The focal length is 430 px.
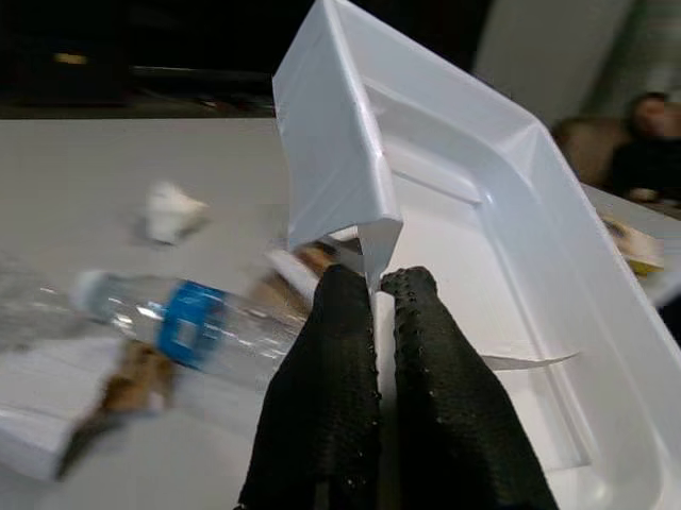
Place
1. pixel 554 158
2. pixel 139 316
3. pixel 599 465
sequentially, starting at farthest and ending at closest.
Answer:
pixel 139 316 > pixel 554 158 > pixel 599 465

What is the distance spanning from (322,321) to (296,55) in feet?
0.34

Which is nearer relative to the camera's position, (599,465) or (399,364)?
(399,364)

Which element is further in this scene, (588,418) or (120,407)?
(120,407)

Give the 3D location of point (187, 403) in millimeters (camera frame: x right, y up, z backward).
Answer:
(-86, -87, -243)

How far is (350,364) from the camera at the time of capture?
0.200 ft

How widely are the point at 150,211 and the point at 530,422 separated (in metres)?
0.34

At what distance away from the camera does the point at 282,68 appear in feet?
0.48

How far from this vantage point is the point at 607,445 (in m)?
0.14

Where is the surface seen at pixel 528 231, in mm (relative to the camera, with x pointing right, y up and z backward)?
(79, 8, -181)

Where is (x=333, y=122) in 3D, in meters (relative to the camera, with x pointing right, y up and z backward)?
(-0.002, 0.032, -0.109)

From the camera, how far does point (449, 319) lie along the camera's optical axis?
0.07 m

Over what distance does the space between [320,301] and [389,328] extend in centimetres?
1.3

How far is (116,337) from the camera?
0.24m

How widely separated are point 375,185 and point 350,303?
2.5cm

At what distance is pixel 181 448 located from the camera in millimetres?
219

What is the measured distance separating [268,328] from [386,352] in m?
0.22

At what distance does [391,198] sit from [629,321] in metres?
0.11

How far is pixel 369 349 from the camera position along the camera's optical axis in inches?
2.60

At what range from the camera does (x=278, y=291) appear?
0.34 meters

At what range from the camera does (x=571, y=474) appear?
13.7 cm

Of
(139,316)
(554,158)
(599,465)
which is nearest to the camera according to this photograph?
(599,465)

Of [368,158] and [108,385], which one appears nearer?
[368,158]
